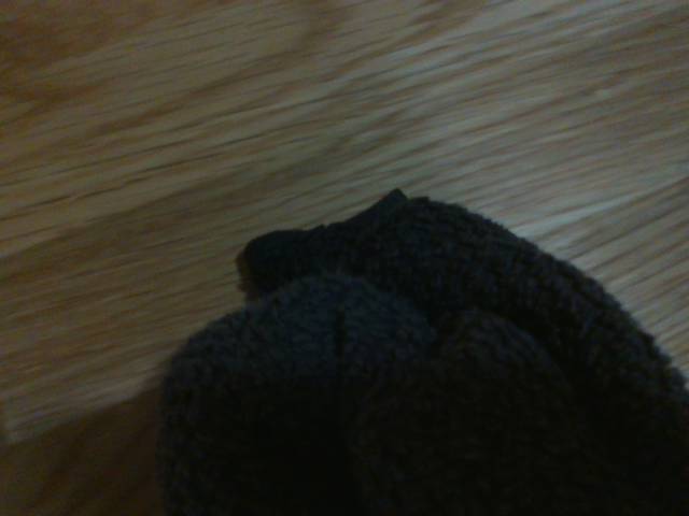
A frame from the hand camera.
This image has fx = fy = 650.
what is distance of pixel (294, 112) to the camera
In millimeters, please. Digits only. 201
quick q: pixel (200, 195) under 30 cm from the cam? yes
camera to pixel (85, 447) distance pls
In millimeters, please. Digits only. 183
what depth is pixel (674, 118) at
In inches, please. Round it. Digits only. 8
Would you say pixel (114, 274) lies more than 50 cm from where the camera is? no
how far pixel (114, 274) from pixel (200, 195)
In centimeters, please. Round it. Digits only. 3
